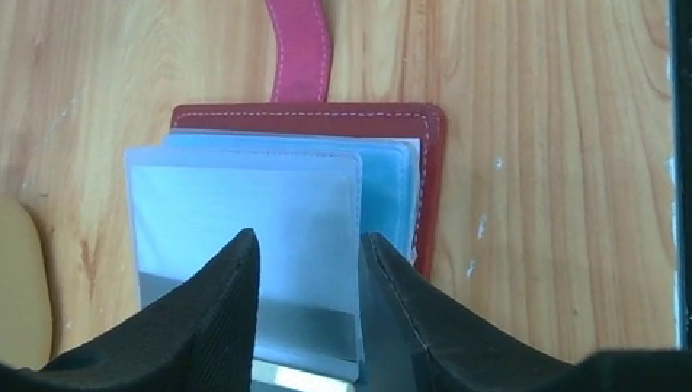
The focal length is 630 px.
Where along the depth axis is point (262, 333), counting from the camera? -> 17.6 centimetres
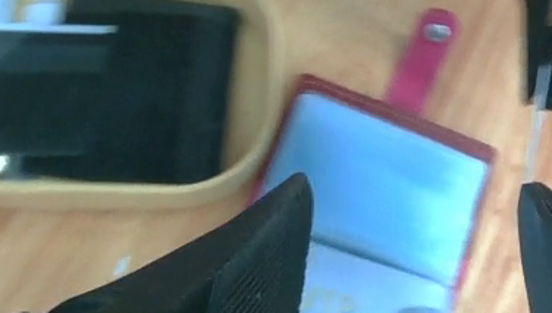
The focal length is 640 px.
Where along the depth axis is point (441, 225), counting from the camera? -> 28.6 centimetres
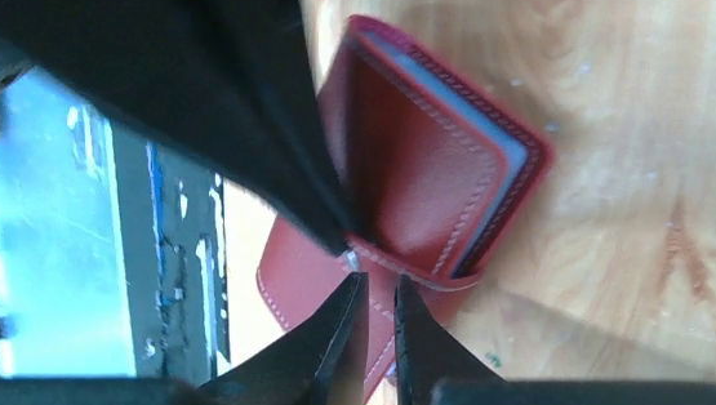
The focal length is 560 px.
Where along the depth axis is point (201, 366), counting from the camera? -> 31.8 centimetres
